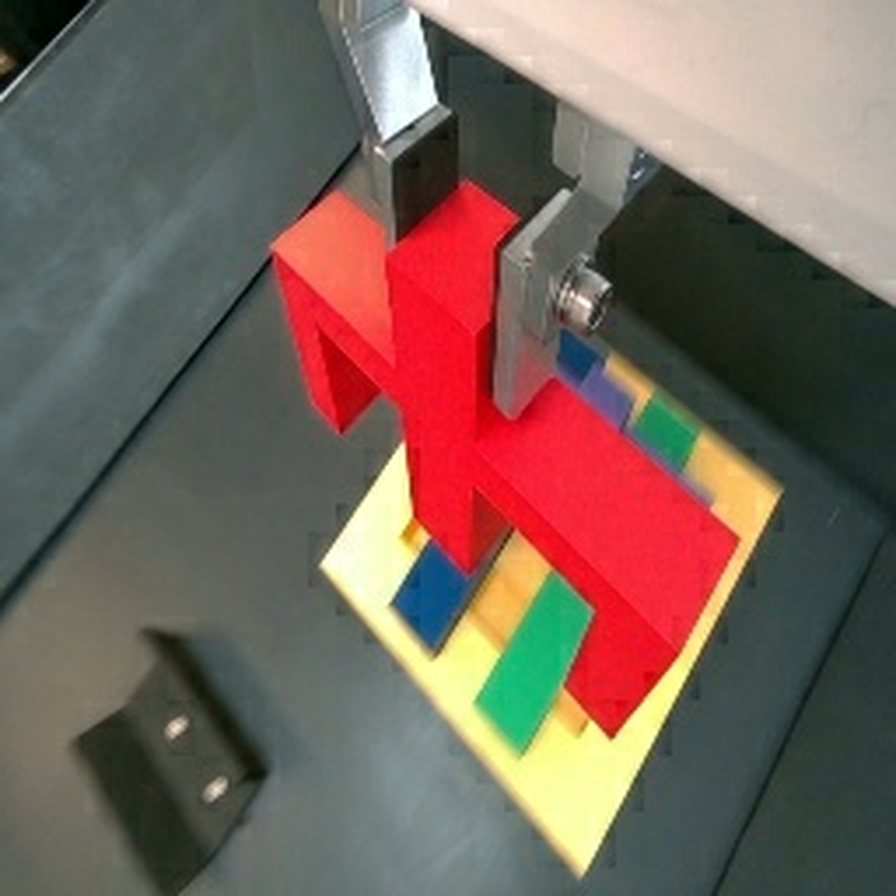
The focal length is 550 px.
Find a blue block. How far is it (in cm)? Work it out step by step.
Pixel: (435, 596)
Edge pixels: (407, 582), (461, 614)
Apparent span = √((461 - 407)² + (614 - 582)²) = 63 px
True span ≈ 3.9 cm
Distance from the camera = focal length · true span / apparent span = 550 · 3.9 / 63 = 34.0 cm
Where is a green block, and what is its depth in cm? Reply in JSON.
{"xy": [526, 680], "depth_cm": 33.5}
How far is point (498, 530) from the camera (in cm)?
20.4
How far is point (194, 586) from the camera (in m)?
0.467
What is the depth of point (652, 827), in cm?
37.5
